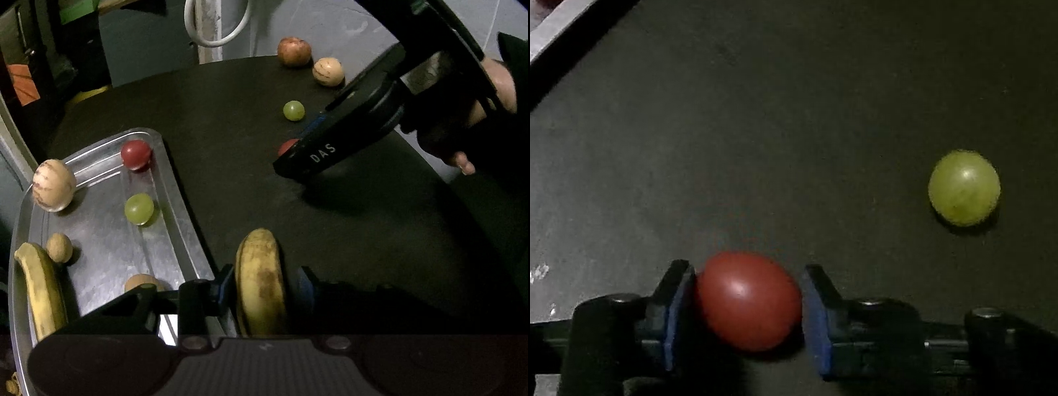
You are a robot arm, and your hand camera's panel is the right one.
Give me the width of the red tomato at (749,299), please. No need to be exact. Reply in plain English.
Around 32 millimeters across.
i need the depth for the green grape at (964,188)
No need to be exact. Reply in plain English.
Maybe 176 millimeters.
